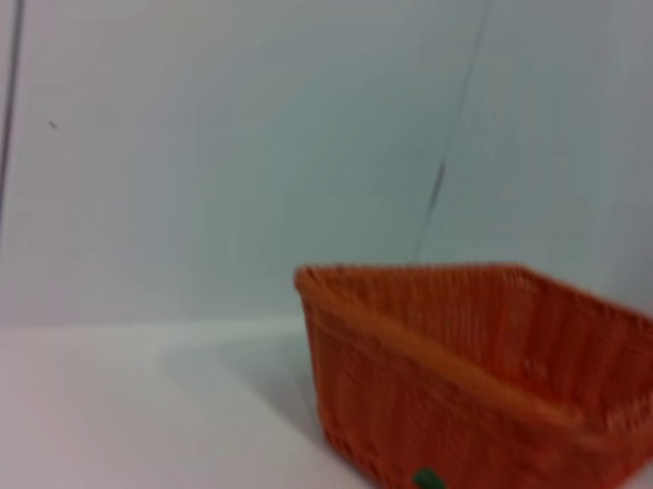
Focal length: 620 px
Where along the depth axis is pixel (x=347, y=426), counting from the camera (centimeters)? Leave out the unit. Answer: 37.0
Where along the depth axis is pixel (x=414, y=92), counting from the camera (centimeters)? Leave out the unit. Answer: 54.5
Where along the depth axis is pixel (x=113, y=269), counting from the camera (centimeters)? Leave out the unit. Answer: 45.5
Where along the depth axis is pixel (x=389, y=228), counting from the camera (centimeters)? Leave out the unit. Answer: 58.9
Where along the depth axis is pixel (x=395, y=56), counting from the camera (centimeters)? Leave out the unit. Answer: 52.0
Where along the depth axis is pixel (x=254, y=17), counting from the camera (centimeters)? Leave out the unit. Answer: 44.4
